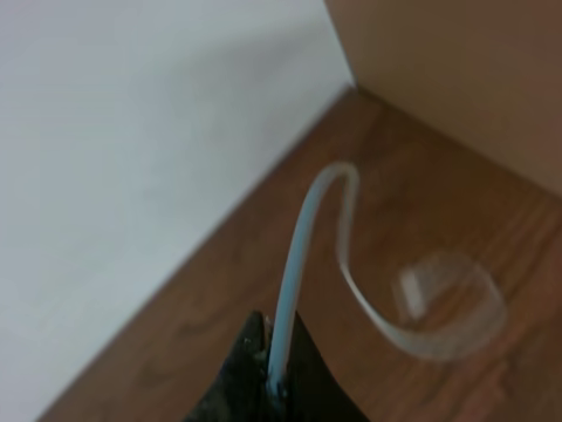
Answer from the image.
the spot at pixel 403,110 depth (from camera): 48 centimeters
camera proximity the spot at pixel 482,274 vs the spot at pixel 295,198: the spot at pixel 482,274
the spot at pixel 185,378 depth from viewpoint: 46 centimeters
